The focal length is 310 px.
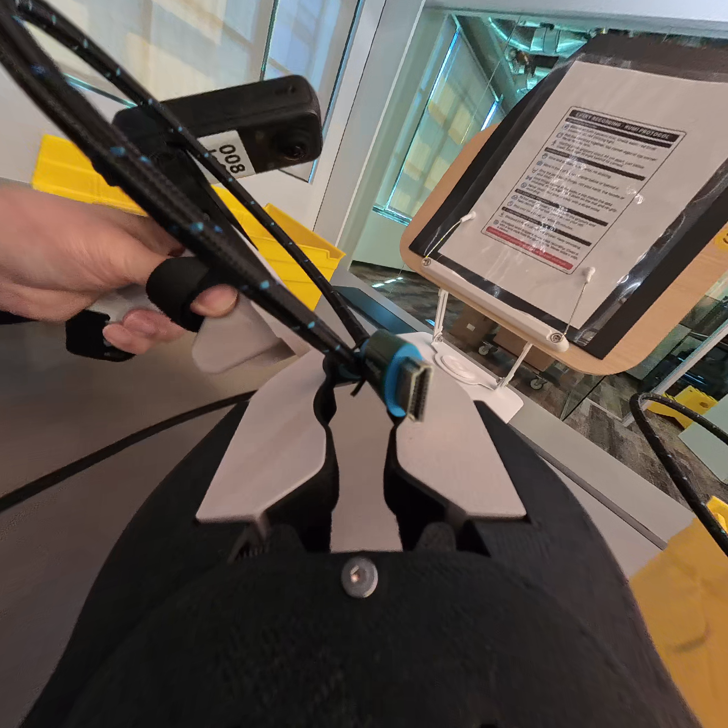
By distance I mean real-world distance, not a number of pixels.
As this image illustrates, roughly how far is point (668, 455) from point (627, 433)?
374.3 cm

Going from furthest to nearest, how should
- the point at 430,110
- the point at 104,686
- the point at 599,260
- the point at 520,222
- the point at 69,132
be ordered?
the point at 430,110, the point at 520,222, the point at 599,260, the point at 69,132, the point at 104,686

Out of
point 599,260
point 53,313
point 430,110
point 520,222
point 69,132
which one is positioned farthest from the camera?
point 430,110

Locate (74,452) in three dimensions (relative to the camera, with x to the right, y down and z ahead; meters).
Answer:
(-0.169, 0.052, 0.179)

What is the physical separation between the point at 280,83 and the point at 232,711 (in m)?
0.239

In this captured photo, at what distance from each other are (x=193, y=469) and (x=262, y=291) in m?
0.045

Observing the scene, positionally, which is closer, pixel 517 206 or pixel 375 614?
pixel 375 614

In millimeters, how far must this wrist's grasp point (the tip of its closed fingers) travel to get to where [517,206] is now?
380

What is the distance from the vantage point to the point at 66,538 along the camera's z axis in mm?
147

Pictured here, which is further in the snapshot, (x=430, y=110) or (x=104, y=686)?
(x=430, y=110)

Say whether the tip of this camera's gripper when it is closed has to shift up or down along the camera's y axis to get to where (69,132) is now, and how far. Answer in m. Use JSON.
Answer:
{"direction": "up", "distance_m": 0.040}

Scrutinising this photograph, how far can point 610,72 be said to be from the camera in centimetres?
36.4

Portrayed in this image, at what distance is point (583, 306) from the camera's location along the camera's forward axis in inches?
13.70

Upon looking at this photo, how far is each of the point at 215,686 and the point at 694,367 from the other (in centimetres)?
646.5

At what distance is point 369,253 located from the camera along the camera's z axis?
4516 mm

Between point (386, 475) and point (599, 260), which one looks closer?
point (386, 475)

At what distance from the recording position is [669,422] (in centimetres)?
401.3

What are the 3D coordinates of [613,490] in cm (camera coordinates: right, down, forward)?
(32.9, 16.7, 40.3)

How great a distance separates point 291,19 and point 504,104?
3.804 meters

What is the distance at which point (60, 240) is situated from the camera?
0.135 metres

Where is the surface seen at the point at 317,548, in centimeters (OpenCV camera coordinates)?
(-2.9, 11.5, 19.1)

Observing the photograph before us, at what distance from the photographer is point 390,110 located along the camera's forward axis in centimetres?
310.9

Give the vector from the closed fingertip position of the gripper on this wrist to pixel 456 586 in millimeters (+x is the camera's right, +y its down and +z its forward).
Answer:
(16, 43, -96)

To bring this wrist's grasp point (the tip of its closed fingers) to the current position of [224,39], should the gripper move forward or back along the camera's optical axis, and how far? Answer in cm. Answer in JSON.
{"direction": "forward", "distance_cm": 202.1}

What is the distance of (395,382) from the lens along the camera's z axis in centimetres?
8.1

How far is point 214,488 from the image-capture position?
69 mm

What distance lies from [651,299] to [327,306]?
16.76 inches
